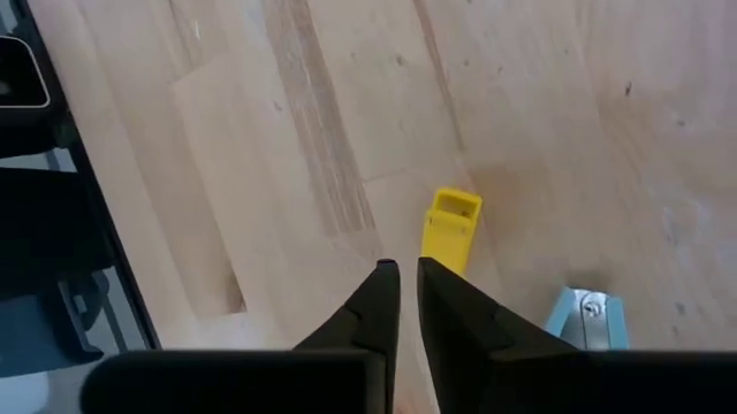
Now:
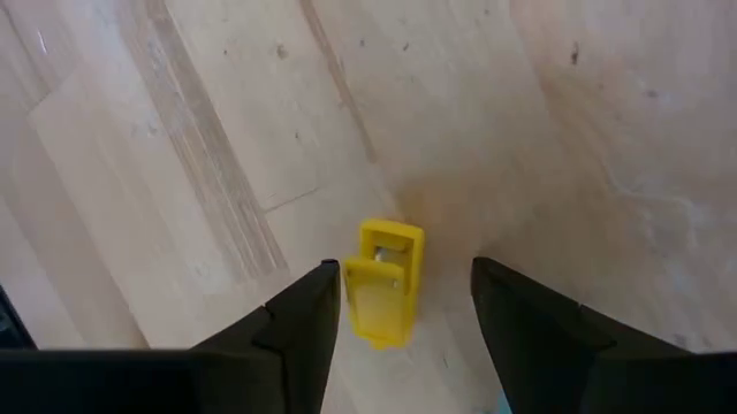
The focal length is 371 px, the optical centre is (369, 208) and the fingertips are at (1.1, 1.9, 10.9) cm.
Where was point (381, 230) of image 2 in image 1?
[453, 195]
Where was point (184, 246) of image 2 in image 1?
[288, 202]
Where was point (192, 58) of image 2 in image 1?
[325, 56]
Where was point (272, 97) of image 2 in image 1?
[386, 93]
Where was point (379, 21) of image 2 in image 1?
[482, 49]
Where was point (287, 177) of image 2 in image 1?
[387, 156]
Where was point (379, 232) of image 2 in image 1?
[451, 197]
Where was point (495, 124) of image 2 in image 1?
[559, 134]
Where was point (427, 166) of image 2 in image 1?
[502, 158]
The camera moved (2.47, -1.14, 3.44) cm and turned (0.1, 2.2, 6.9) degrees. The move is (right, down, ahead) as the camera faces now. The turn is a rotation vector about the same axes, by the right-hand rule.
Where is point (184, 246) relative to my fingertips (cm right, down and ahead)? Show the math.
Same point in image 1: (288, 202)
Lens distortion: small
With the camera's turn undone = (288, 202) rotated by (-0.1, -2.2, -6.9) degrees = (273, 213)
Disparity in x = 273 - 184 = 89 px
Pixels from centre = 273 - 369 = -96 px
Depth = (focal length × move right - pixels from centre × move ahead) / disparity = (371 × 2.47 - (-96) × 3.44) / 89 = (916.37 - (-330.24)) / 89 = 1246.61 / 89 = 14.0 cm
Right of the camera = (x - centre x) × depth / focal length = (184 - 369) × 14.0 / 371 = -7.0 cm
Down from the camera = (y - centre y) × depth / focal length = (246 - 208) × 14.0 / 371 = 1.4 cm
From the fingertips = (right, down, depth) - fingertips = (-7.0, 1.4, 14.0) - (1.1, 1.9, 10.9) = (-8.1, -0.5, 3.1) cm
Would closing now pinch that exact spot? no
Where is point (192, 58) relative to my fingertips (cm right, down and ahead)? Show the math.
Same point in image 1: (325, 56)
Lens distortion: small
With the camera's turn undone = (325, 56) rotated by (-0.1, -2.2, -6.9) degrees = (292, 63)
Disparity in x = 292 - 192 = 100 px
Pixels from centre = 292 - 369 = -77 px
Depth = (focal length × move right - pixels from centre × move ahead) / disparity = (371 × 2.47 - (-77) × 3.44) / 100 = (916.37 - (-264.88)) / 100 = 1181.25 / 100 = 11.8 cm
Right of the camera = (x - centre x) × depth / focal length = (192 - 369) × 11.8 / 371 = -5.6 cm
Down from the camera = (y - centre y) × depth / focal length = (58 - 208) × 11.8 / 371 = -4.8 cm
From the fingertips = (right, down, depth) - fingertips = (-5.6, -4.8, 11.8) - (1.1, 1.9, 10.9) = (-6.7, -6.7, 0.9) cm
Would closing now pinch that exact spot? no
